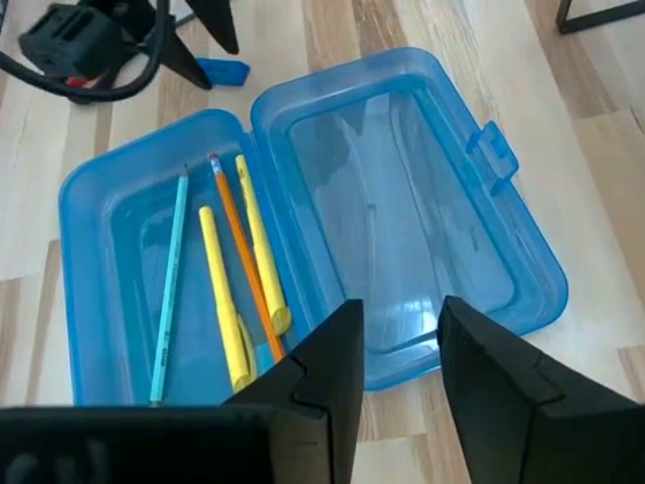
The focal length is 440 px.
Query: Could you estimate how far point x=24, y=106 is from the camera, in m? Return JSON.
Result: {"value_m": 0.417}
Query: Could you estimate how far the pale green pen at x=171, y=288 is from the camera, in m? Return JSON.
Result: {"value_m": 0.301}
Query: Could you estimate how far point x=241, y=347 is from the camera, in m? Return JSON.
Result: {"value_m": 0.267}
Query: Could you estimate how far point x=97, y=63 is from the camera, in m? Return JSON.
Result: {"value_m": 0.244}
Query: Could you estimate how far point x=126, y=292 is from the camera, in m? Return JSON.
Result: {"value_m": 0.313}
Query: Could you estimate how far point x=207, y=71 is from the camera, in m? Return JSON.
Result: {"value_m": 0.365}
